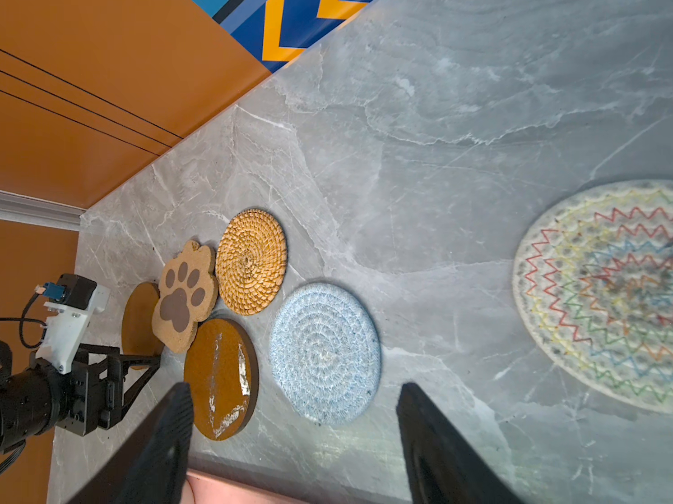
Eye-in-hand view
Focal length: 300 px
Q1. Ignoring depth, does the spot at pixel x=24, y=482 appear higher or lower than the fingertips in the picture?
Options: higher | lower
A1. lower

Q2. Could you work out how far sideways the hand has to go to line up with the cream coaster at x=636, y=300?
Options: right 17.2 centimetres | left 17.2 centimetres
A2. right 17.2 centimetres

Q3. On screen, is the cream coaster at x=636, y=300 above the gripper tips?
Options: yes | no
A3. yes

